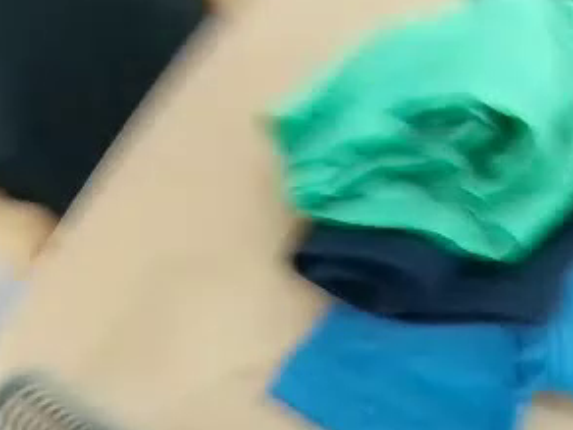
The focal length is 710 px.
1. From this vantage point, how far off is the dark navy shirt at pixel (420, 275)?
38.5 centimeters
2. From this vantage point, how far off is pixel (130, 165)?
56.6 centimeters
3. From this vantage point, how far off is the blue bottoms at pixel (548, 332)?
41.1 centimeters
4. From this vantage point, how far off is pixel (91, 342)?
49.8 centimeters
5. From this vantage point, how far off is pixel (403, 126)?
41.0 centimeters
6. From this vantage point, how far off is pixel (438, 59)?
40.5 centimeters
